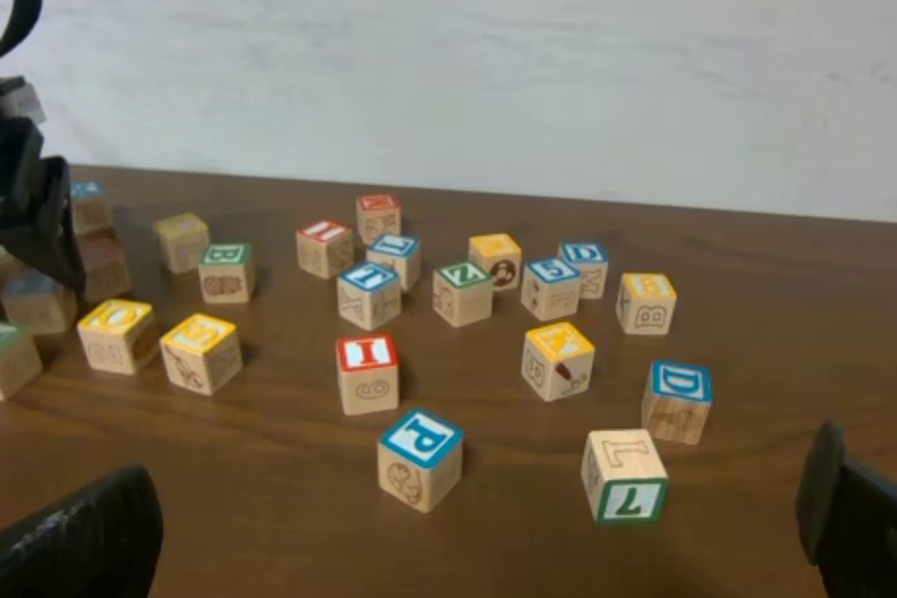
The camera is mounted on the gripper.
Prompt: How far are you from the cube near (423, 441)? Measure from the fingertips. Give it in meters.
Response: 0.202

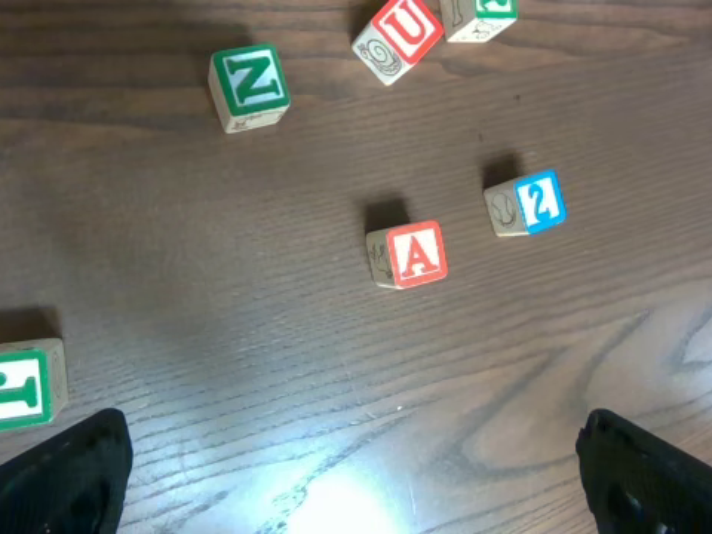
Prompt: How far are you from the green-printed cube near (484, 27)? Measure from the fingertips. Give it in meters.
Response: 0.250

